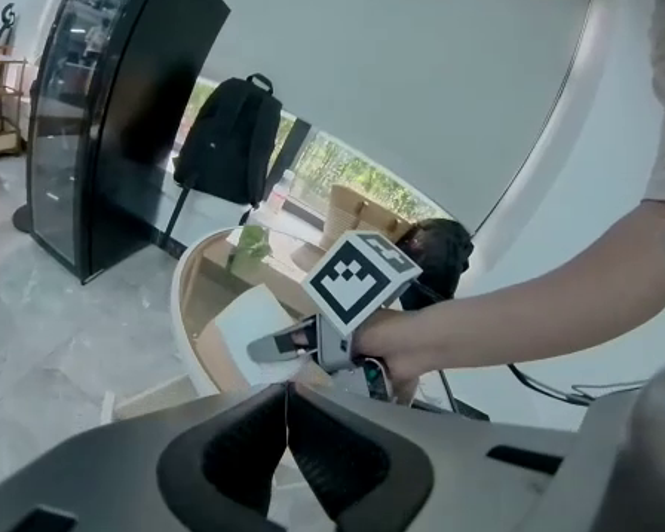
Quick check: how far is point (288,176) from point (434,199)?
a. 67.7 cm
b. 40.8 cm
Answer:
a
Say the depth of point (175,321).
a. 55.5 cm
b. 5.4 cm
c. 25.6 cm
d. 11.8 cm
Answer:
c
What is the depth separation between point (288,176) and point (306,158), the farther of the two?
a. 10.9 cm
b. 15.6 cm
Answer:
b
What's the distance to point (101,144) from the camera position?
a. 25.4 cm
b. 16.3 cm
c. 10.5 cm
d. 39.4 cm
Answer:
d
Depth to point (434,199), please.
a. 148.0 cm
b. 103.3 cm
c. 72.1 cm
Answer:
b
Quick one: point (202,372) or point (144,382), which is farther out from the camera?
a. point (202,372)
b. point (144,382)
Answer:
b
